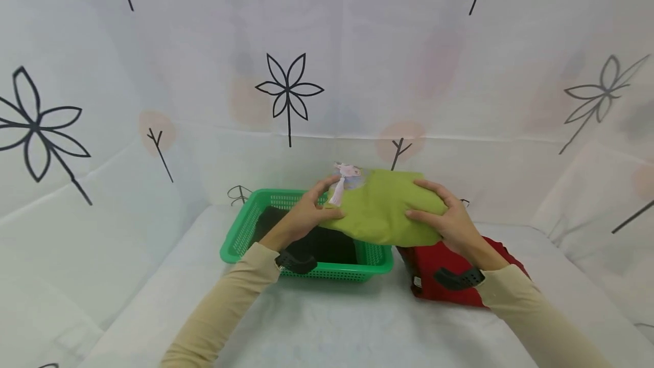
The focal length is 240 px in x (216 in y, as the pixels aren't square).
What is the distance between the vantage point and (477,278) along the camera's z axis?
34.5cm

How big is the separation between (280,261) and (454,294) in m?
0.364

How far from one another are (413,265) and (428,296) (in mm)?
75

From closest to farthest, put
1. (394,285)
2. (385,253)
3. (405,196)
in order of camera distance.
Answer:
(405,196) < (385,253) < (394,285)

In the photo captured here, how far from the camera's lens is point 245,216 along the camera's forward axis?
0.580m

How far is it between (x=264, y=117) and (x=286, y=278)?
16.04 inches

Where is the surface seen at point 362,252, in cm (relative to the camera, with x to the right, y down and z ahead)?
(11.1, 19.1, 59.9)

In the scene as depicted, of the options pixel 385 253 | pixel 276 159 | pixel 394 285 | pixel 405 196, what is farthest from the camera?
pixel 276 159

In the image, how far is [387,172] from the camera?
488mm

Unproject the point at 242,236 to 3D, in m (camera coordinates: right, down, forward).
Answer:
(-0.178, 0.137, 0.562)

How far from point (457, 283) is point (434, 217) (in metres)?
0.111

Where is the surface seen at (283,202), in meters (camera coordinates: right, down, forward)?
(-0.101, 0.060, 0.698)

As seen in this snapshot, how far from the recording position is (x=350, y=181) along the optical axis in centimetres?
47.4

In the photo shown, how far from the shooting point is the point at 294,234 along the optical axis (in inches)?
15.67

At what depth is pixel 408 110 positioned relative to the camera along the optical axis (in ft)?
1.638

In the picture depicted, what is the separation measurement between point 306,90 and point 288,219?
29.8cm

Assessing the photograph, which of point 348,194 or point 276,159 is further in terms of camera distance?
point 276,159

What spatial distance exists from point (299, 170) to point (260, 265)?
1.082 ft

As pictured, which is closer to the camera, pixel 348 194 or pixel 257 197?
pixel 348 194

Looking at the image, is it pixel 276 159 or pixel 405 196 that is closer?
pixel 405 196

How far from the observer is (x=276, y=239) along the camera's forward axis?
0.381 meters

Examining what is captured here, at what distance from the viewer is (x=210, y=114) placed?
0.562m

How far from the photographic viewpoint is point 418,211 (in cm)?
40.3
